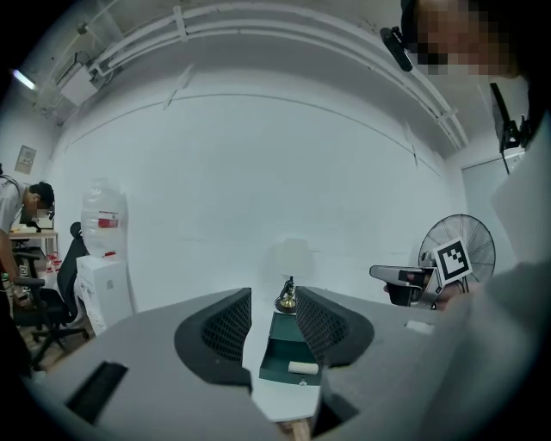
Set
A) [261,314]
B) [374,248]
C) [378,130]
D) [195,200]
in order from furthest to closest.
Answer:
[378,130], [374,248], [195,200], [261,314]

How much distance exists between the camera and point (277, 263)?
28.88 inches

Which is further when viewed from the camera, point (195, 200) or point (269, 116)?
point (269, 116)

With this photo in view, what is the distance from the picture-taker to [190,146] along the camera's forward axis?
0.728 metres

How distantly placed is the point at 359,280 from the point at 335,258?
0.880 ft

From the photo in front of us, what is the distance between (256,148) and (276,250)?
65.2 cm

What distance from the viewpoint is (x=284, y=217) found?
75.6 cm

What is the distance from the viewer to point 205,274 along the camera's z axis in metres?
0.688

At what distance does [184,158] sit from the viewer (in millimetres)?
718

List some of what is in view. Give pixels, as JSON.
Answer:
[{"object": "box", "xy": [283, 353]}]

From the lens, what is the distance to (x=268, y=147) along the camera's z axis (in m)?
0.784

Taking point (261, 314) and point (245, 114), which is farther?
point (245, 114)

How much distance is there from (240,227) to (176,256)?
1.497 ft

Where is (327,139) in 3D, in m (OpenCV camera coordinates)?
(0.384, -0.612, 0.848)

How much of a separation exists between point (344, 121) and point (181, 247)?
1.574 metres

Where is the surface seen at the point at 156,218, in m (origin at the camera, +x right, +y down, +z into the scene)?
(-0.785, -0.014, 0.672)

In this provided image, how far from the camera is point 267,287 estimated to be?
71.8 centimetres

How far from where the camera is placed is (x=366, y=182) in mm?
853
